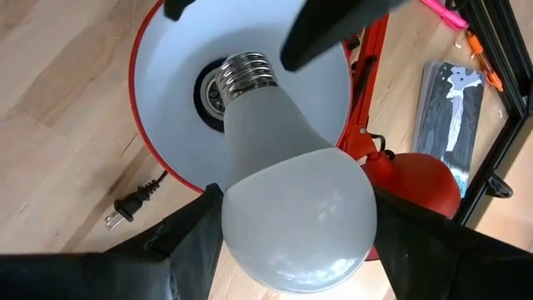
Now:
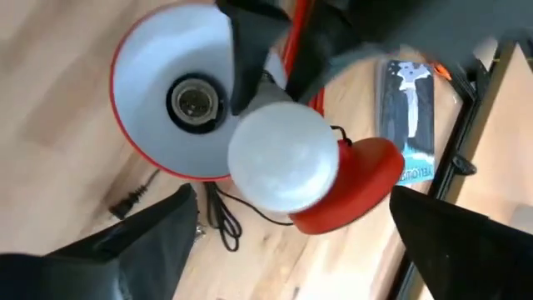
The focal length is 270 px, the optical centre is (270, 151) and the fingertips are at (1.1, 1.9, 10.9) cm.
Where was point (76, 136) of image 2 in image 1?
[83, 116]
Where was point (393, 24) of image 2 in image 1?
out of view
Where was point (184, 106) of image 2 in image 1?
[214, 97]
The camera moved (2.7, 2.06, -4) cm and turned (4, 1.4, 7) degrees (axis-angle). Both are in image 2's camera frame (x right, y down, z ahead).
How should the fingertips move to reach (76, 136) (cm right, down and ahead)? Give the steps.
Same point in image 1: (83, 116)
Lens distortion: small
Without the rotation = (83, 116) rotated by (-4, -1.4, -7) degrees = (72, 158)
Shift in y = 158 - 136 = 22 px
Pixels from centre = 158 - 151 = 7 px
Depth = (focal length * move down - pixels from centre * move ahead) / shift = (270 * 2.06 - 7 * (-4)) / 22 = (556.2 - (-28)) / 22 = 584.2 / 22 = 26.6 cm
Right of the camera ≈ -19.4 cm
Down from the camera ≈ -1.5 cm
Offset = (right, down, depth) - fingertips = (-19.4, -1.5, 26.6) - (1.1, 1.9, 10.9) = (-20.5, -3.4, 15.7) cm
Between the fingers? no
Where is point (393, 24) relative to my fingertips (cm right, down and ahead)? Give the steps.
Same point in image 1: out of view, so can't triangulate
Depth by eye ≈ 11.1 cm
Right of the camera = (x - centre x) * depth / focal length = (393 - 270) * 11.1 / 270 = 5.1 cm
Down from the camera = (y - centre y) * depth / focal length = (24 - 151) * 11.1 / 270 = -5.2 cm
Offset = (right, down, depth) - fingertips = (5.1, -5.2, 11.1) - (1.1, 1.9, 10.9) = (4.0, -7.1, 0.2) cm
Between the fingers? no
